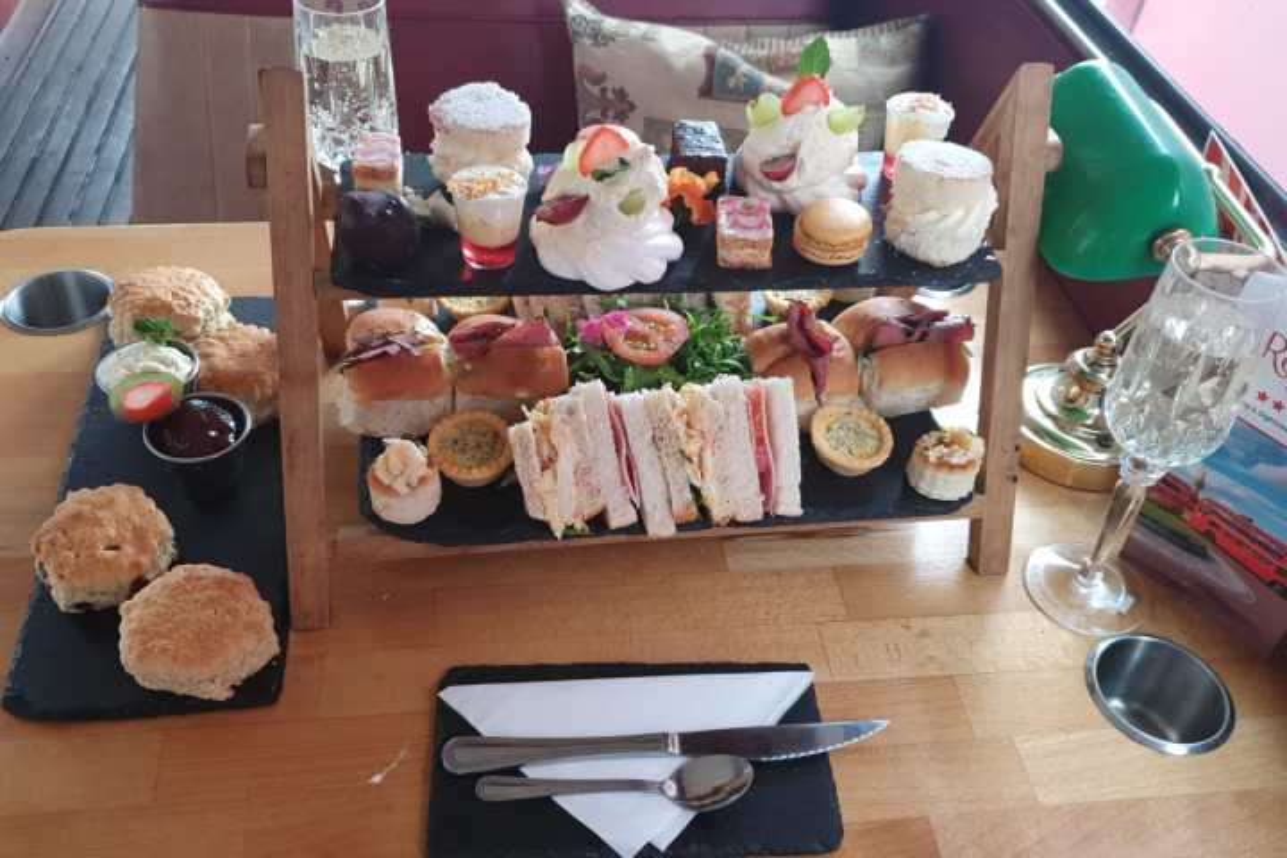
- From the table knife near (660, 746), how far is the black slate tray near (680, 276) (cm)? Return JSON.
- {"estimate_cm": 23.9}
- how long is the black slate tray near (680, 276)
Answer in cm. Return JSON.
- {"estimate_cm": 34.1}
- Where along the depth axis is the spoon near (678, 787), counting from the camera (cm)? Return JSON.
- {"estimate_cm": 87.0}
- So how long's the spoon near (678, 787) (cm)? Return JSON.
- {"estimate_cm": 13.8}
